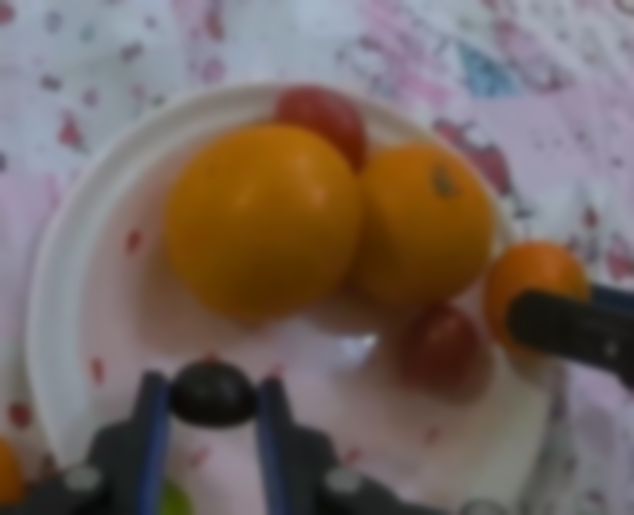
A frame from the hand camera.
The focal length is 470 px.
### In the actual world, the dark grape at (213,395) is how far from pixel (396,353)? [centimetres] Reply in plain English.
Pixel (396,353) lies at a distance from the dark grape at (213,395) of about 9.4 centimetres.

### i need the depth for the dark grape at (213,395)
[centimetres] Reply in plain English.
The camera sees the dark grape at (213,395) at a depth of 10.9 centimetres.

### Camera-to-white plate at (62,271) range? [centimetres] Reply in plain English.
The depth at the white plate at (62,271) is 12.7 centimetres.

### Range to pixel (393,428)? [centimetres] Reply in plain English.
Looking through the camera, pixel (393,428) is about 17.3 centimetres away.

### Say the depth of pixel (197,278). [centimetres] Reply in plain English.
Along the camera's viewing axis, pixel (197,278) is 13.7 centimetres out.

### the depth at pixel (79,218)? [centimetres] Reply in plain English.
Pixel (79,218) has a depth from the camera of 13.5 centimetres.

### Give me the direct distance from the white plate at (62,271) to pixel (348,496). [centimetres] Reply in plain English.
The white plate at (62,271) and pixel (348,496) sit about 10.6 centimetres from each other.

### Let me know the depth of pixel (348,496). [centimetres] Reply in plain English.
The picture puts pixel (348,496) at a depth of 7.4 centimetres.

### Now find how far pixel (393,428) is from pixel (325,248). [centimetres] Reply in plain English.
The actual distance between pixel (325,248) and pixel (393,428) is close to 8.3 centimetres.

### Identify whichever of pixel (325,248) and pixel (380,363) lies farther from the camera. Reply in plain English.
Comparing pixel (380,363) and pixel (325,248), the more distant object is pixel (380,363).

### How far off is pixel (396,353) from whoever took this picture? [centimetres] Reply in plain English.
The camera sees pixel (396,353) at a depth of 18.4 centimetres.

